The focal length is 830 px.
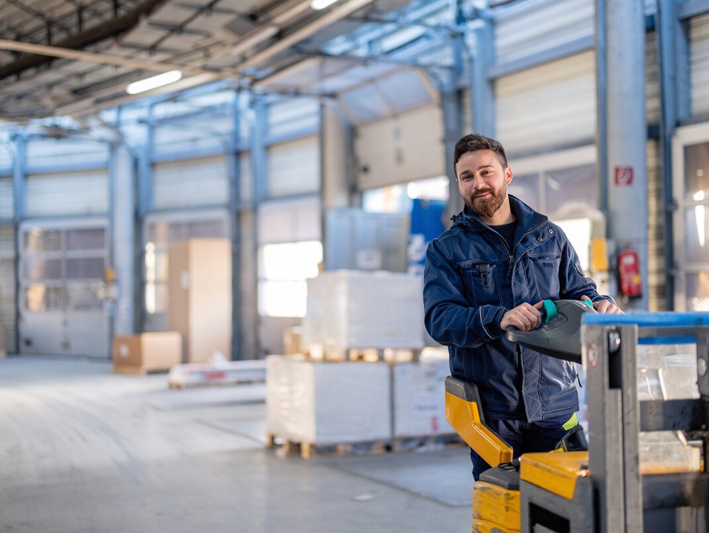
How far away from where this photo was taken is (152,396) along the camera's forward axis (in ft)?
36.7

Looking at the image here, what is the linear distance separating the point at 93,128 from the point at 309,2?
9.62 meters

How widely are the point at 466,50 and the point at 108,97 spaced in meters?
6.38

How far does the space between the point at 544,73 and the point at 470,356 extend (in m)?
7.60

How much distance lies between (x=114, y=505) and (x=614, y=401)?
420 cm

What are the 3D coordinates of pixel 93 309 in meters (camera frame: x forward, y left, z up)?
(18.52, 5.83, -0.95)

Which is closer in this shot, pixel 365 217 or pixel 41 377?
pixel 365 217

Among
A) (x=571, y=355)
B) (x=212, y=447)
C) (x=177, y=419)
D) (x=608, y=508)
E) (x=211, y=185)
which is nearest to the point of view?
(x=608, y=508)

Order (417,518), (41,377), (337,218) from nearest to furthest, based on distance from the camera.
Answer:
(417,518) < (337,218) < (41,377)

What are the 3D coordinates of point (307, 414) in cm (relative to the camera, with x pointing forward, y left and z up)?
(683, 39, -122)

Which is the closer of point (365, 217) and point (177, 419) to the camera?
point (177, 419)

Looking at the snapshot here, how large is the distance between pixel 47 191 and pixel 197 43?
10.9 meters

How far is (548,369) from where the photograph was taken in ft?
8.45

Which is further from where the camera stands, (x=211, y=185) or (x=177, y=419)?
(x=211, y=185)

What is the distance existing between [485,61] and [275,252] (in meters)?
6.61

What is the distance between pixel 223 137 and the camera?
55.1 feet

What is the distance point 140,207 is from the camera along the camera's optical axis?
18.2 meters

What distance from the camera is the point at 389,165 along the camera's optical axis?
12328mm

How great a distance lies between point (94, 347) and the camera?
726 inches

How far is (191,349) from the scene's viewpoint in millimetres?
14758

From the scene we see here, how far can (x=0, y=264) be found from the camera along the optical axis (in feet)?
65.1

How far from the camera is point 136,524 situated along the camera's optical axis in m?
4.79

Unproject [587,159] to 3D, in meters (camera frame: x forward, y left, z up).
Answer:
(8.84, -2.48, 1.14)
